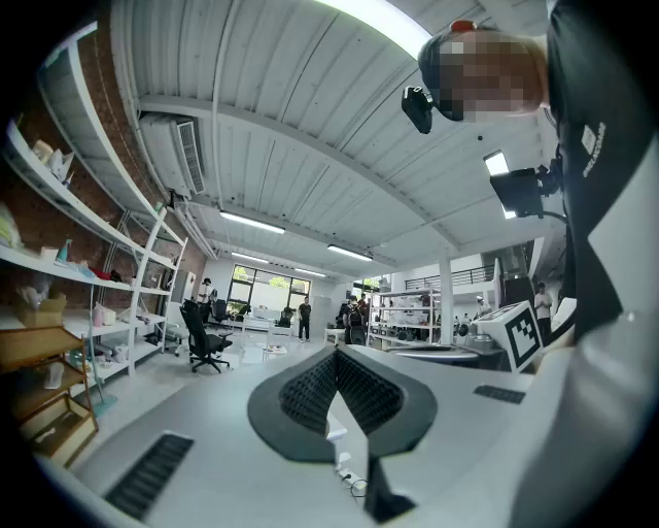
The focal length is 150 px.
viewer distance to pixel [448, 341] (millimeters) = 2175
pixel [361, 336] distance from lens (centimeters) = 290.4
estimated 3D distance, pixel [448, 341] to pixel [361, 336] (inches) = 63.2
